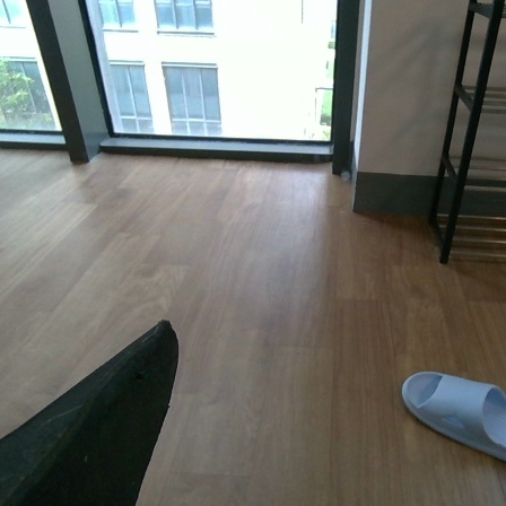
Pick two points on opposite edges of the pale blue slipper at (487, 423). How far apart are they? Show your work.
True span ≈ 9.1 cm
Edges: (477, 448), (502, 391)
Apparent span = √((502 − 477)² + (448 − 391)²) = 62 px
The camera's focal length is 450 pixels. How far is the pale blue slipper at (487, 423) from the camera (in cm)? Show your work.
Distance from the camera = focal length × true span ÷ apparent span = 450 × 9.1 ÷ 62 = 66.0 cm
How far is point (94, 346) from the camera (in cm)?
79.2
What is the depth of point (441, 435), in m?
0.66
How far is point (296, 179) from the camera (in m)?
1.38
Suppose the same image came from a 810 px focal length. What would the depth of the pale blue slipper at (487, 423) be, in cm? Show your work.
Distance from the camera = focal length × true span ÷ apparent span = 810 × 9.1 ÷ 62 = 118.9 cm
